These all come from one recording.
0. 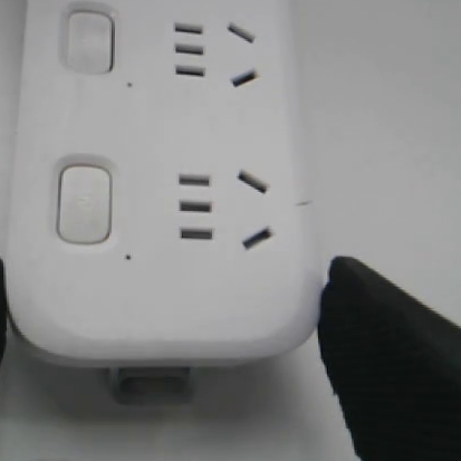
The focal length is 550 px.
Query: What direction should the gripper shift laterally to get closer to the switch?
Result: left
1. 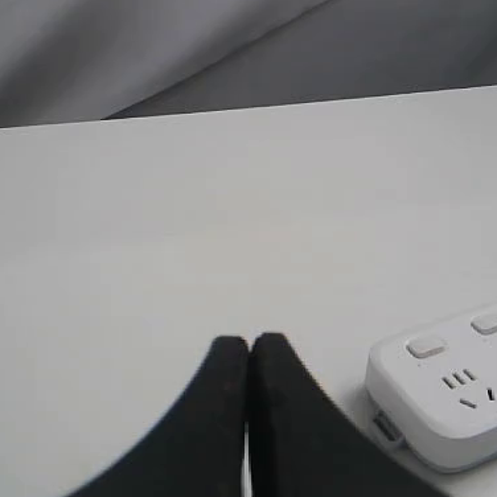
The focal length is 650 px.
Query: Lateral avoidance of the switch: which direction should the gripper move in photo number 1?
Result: left
